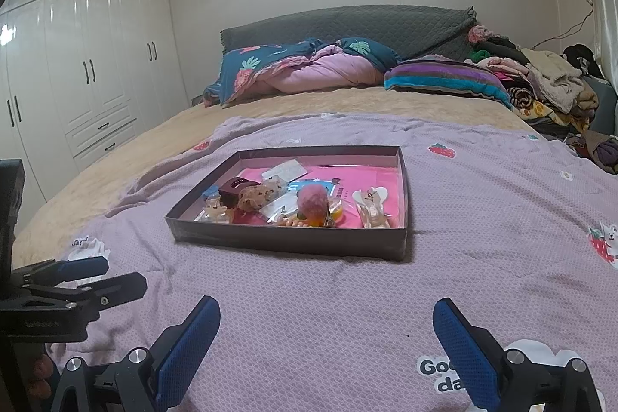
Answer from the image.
[request] Let me know the depth of the striped pillow seen at column 430, row 73. In m, please.
[reply] 0.997 metres
[request] gripper aperture needed for the fuzzy pink ball seen at column 312, row 198 in m?
[reply] 0.032 metres
[request] Any idea how far the lilac bedspread seen at column 315, row 399 is from the striped pillow seen at column 430, row 73 in m?
[reply] 1.273 metres
[request] Work out which of the fuzzy pink ball seen at column 312, row 198 and the lilac bedspread seen at column 315, row 399 is closer to the camera.
[reply] the lilac bedspread
